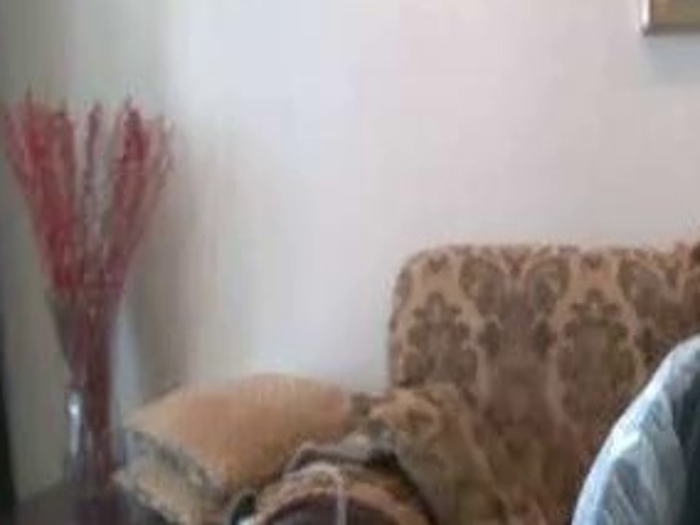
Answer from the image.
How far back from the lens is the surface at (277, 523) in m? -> 1.34 m.
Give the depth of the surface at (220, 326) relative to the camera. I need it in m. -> 2.34 m.
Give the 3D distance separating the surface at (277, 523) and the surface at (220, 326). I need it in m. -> 1.04 m.
